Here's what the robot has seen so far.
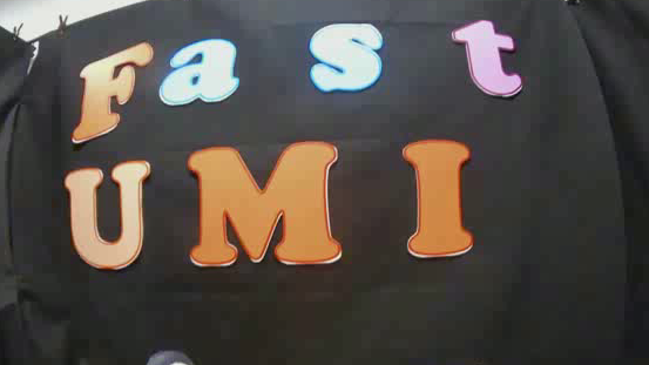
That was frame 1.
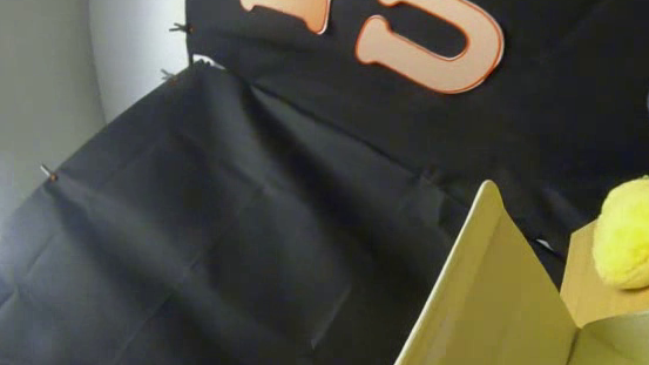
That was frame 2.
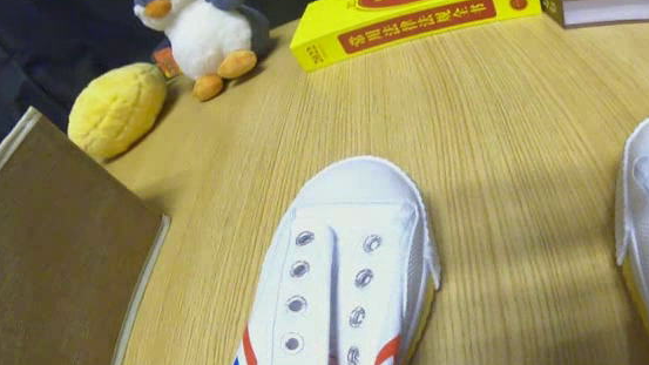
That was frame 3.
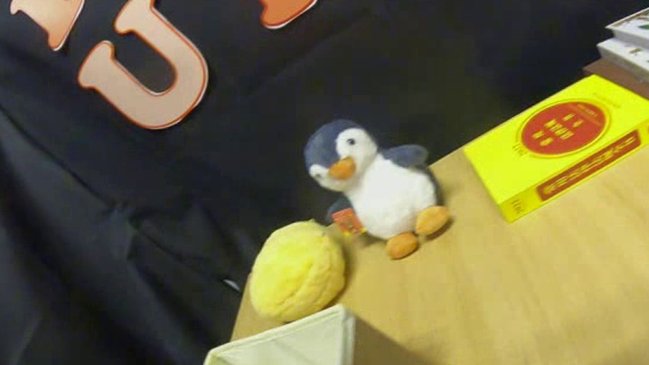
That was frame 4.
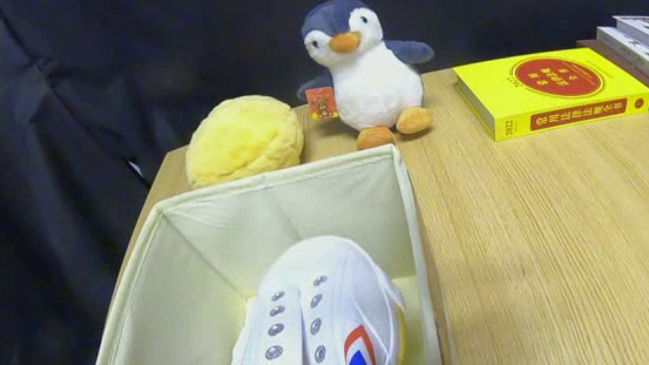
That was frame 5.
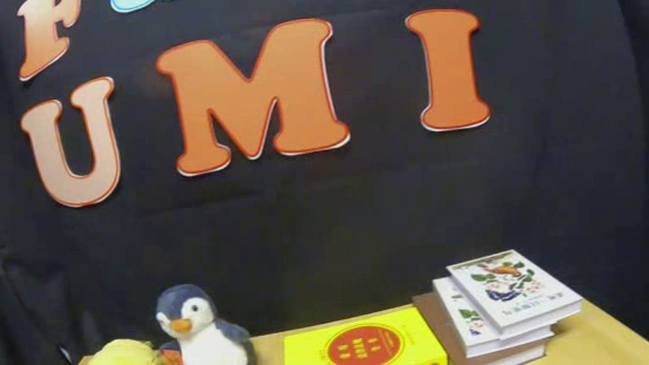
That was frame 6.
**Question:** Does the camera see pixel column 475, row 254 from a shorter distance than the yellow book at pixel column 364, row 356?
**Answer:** nope

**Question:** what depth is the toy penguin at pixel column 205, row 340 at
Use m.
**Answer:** It's 0.556 m away.

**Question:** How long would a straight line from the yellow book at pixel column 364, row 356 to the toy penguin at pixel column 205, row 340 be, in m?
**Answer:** Best guess: 0.261 m.

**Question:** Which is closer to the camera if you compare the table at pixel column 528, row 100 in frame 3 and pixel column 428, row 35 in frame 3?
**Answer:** Looks like the table at pixel column 528, row 100 in frame 3.

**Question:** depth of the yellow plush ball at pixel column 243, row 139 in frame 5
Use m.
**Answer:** Its depth is about 0.454 m.

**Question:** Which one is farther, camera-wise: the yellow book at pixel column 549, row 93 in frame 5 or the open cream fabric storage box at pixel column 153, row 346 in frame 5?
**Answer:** The yellow book is further away.

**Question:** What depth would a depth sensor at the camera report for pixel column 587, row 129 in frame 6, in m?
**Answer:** Looks like 0.745 m.

